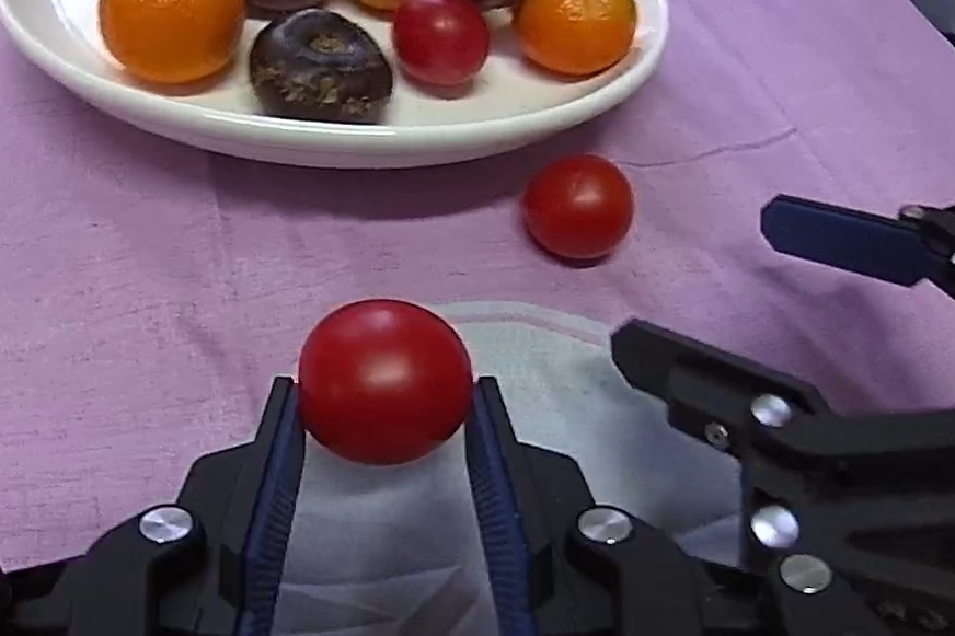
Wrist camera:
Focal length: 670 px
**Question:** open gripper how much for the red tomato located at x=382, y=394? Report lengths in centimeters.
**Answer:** Roughly 3.0 cm

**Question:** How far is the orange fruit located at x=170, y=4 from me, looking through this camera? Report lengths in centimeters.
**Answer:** Roughly 17.7 cm

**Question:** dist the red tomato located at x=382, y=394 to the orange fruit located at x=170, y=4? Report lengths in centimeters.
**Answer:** Roughly 13.1 cm

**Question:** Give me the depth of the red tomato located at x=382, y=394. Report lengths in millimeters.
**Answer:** Roughly 106 mm

